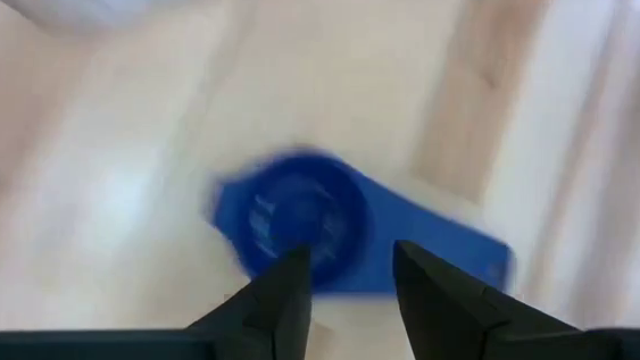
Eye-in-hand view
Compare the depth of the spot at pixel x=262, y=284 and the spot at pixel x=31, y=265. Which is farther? The spot at pixel x=31, y=265.
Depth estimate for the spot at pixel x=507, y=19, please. About 18.3 cm.
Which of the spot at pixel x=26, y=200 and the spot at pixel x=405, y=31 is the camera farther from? The spot at pixel x=405, y=31.
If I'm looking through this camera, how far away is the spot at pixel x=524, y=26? About 18.4 cm.
